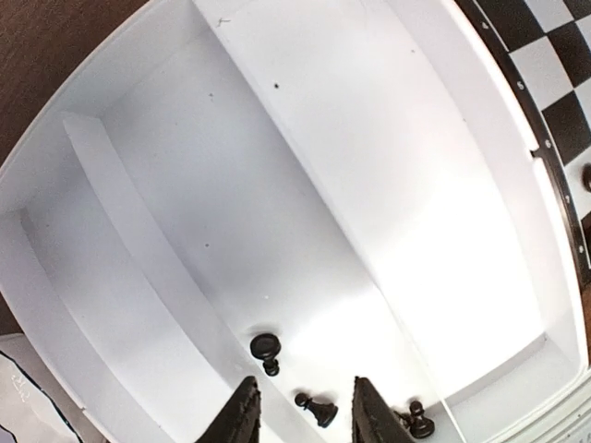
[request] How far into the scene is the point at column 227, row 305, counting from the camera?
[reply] 0.153 meters or so.
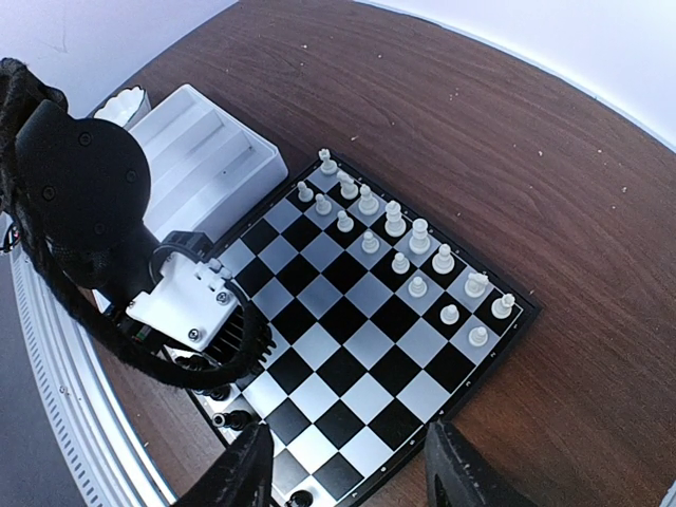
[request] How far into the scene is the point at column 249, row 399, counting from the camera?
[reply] 0.289 meters or so.
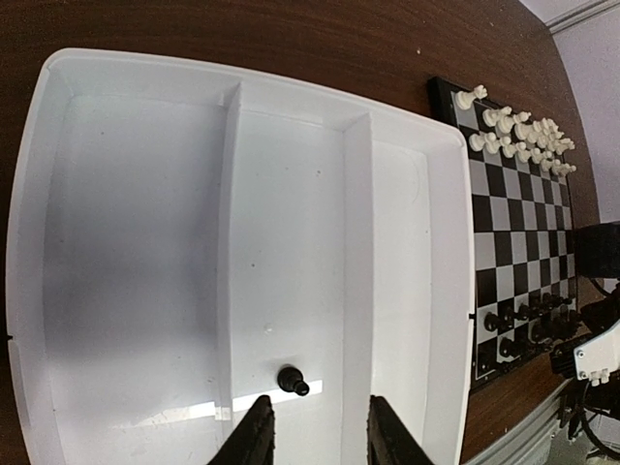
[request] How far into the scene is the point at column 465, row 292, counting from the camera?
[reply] 0.212 meters or so.
